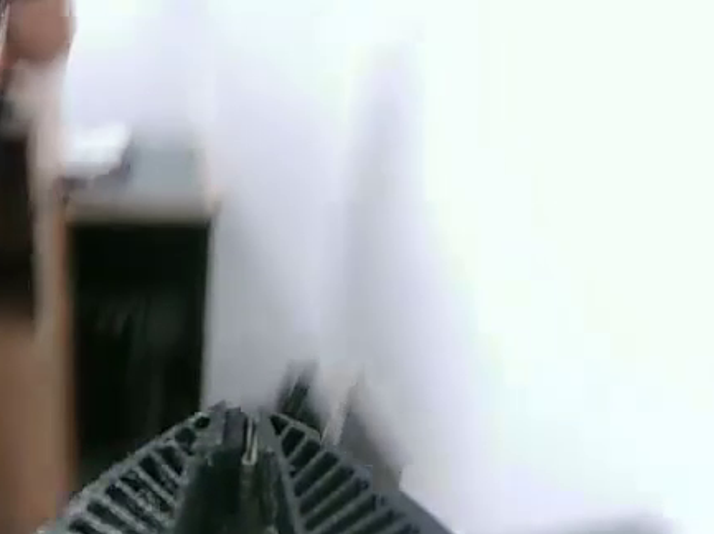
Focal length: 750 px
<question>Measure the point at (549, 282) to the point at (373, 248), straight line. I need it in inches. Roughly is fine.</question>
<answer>13 inches</answer>
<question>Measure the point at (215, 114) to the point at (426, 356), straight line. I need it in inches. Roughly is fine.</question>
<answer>30 inches</answer>
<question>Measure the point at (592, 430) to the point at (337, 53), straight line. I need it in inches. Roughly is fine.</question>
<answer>24 inches</answer>
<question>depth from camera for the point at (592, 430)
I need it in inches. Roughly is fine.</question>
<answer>27 inches</answer>
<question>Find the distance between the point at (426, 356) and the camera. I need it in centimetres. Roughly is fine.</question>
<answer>92 centimetres</answer>
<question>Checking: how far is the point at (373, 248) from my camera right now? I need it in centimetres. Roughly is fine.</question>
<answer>101 centimetres</answer>
